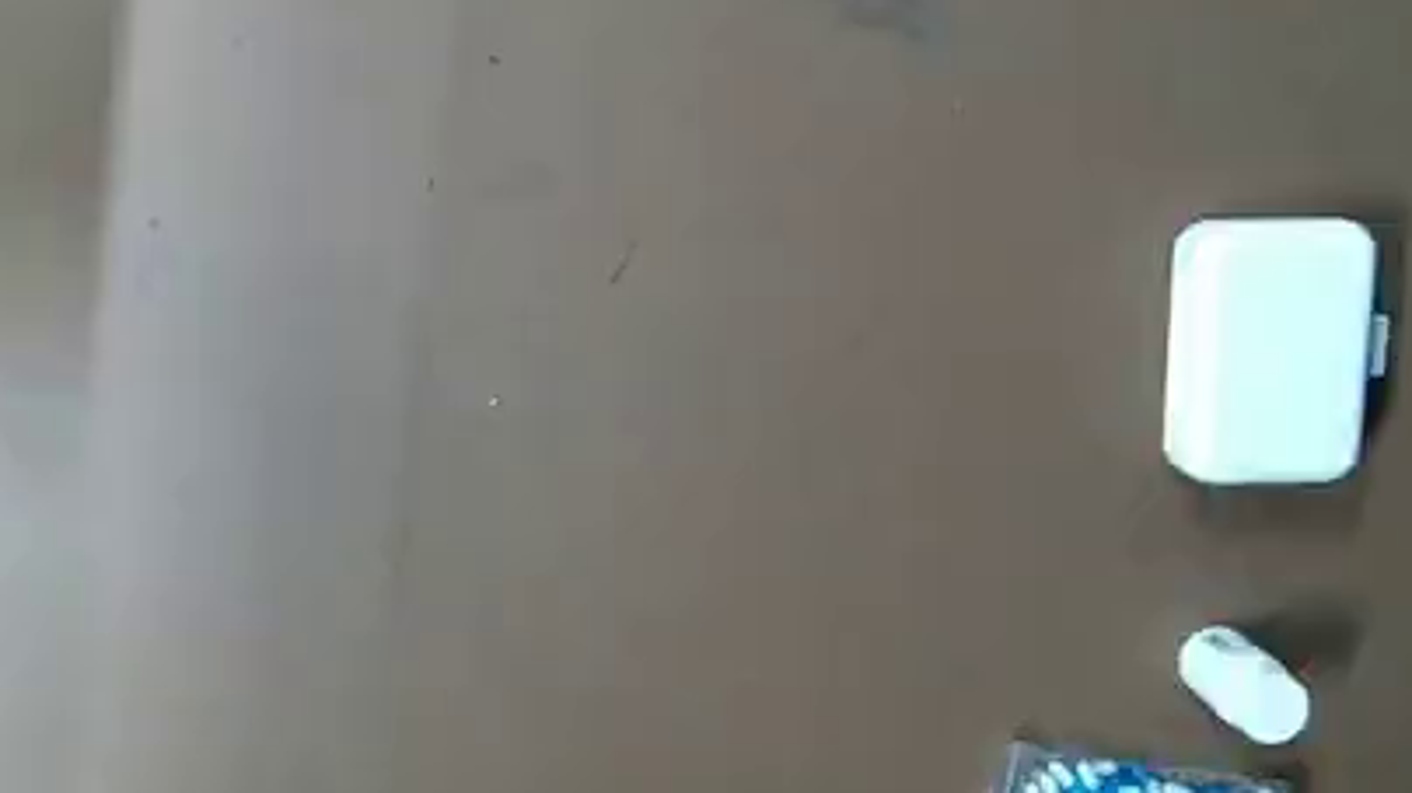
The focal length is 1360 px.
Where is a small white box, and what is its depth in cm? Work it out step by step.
Pixel: (1270, 330)
Edges: (1273, 218), (1273, 483)
Size in the image = 483 - 218 = 265 px
Physical size ≈ 10.8 cm
Distance = focal length × physical size / size in the image = 1360 × 10.8 / 265 = 55.4 cm
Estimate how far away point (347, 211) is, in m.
0.558
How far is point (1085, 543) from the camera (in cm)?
59.3
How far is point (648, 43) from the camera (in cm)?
54.8
